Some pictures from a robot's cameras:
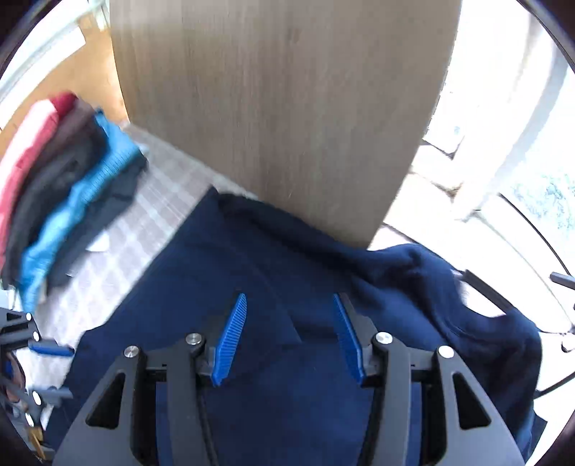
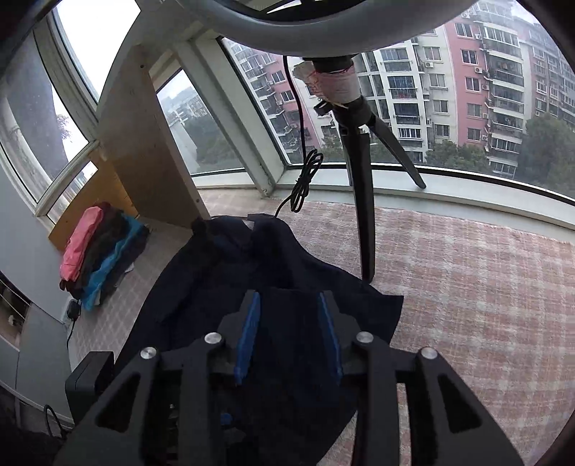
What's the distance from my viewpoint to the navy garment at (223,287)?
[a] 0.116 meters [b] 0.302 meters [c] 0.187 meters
[b] 0.302 meters
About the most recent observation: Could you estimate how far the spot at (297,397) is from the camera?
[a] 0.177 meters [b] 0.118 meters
[a] 0.177 meters
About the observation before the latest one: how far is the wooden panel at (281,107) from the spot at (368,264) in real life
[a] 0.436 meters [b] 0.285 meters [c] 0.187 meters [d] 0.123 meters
[d] 0.123 meters
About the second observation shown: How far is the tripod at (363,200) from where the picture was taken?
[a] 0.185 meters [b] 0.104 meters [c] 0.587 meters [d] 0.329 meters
[a] 0.185 meters
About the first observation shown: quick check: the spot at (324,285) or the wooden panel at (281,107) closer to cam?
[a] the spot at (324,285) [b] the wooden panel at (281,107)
[b] the wooden panel at (281,107)
